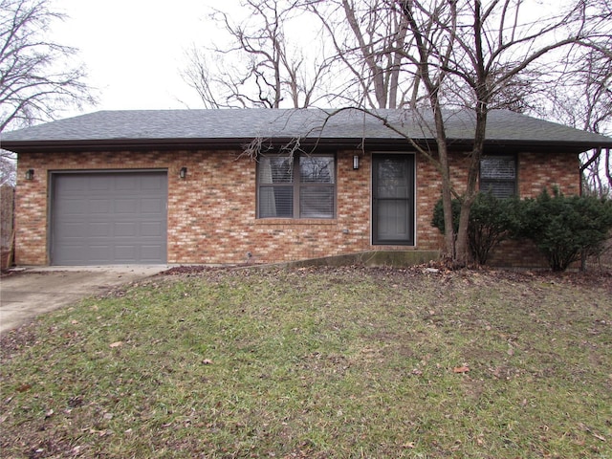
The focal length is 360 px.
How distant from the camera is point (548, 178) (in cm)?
847

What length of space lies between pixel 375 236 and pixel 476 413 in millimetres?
6098

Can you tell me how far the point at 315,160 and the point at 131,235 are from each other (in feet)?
15.7

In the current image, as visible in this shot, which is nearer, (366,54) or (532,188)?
(366,54)

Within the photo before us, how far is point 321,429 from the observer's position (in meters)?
2.48

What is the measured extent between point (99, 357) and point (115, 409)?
3.19 ft

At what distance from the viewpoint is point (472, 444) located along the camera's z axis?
92.1 inches

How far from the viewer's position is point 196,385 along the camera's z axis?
119 inches

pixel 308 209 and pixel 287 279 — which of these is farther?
pixel 308 209

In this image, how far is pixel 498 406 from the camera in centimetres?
272

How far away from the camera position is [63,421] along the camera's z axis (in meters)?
2.65

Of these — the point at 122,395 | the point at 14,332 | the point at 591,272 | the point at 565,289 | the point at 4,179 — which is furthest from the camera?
the point at 4,179

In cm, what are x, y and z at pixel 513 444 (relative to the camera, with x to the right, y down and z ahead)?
(135, 140, 235)

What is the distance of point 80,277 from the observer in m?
7.20

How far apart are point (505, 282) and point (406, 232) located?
9.37 feet

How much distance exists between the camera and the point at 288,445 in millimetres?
2346

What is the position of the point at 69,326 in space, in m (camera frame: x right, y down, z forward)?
(-2.83, 1.16, 4.32)

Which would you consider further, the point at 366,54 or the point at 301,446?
the point at 366,54

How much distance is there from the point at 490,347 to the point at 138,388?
3.32 metres

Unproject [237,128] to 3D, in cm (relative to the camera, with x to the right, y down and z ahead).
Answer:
(-176, -259, 927)

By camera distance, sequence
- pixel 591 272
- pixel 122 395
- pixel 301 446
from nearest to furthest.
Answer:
pixel 301 446 → pixel 122 395 → pixel 591 272

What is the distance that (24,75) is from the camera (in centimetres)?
1762

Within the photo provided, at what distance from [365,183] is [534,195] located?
13.0ft
